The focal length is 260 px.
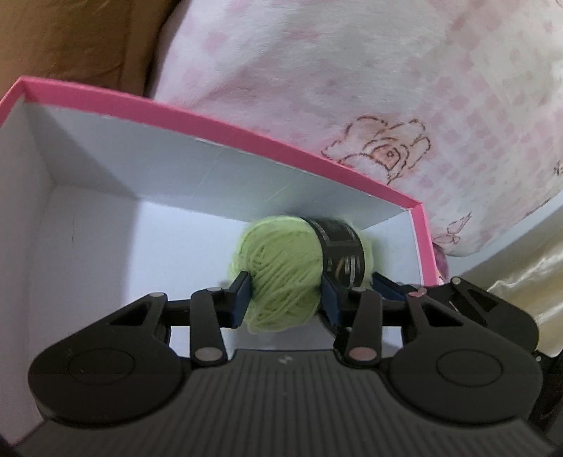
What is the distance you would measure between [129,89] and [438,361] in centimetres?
18.2

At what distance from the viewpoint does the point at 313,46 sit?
0.369 feet

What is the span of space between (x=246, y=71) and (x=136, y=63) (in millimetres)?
64

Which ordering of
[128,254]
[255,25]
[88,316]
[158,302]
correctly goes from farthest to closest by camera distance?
1. [128,254]
2. [88,316]
3. [255,25]
4. [158,302]

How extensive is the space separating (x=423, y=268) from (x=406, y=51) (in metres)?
0.174

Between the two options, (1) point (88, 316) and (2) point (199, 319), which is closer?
(2) point (199, 319)

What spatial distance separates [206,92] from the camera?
0.147 metres

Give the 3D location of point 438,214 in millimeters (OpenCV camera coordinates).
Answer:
(148, -16, 232)

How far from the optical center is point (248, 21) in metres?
0.111

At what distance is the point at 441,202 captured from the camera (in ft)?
0.713

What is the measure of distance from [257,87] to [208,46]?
41 mm

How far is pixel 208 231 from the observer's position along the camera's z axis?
0.209 metres

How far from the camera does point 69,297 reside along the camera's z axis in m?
0.134

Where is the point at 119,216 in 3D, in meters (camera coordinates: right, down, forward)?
(-0.128, -0.011, 0.171)

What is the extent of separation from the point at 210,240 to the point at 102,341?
0.152 m

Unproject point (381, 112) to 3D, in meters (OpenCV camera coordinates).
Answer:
(0.056, -0.072, 0.143)

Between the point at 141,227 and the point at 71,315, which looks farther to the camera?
the point at 141,227

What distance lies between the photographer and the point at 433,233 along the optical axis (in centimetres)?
26.0

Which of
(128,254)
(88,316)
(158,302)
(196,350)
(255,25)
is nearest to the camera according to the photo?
(196,350)

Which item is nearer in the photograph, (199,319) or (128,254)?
(199,319)

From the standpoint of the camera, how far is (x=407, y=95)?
131 millimetres

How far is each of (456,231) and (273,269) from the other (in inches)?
8.97

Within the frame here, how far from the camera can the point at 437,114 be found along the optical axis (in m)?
0.140
